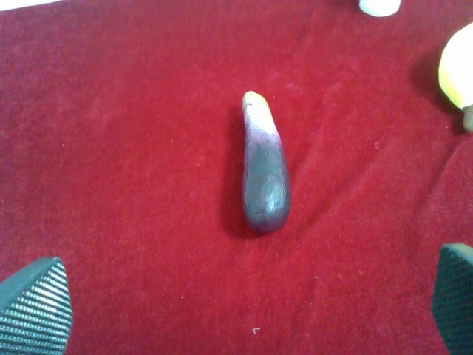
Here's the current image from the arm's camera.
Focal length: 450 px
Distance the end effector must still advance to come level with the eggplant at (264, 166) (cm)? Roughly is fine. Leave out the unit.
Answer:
26
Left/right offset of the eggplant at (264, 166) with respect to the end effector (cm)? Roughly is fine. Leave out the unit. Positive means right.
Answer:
2
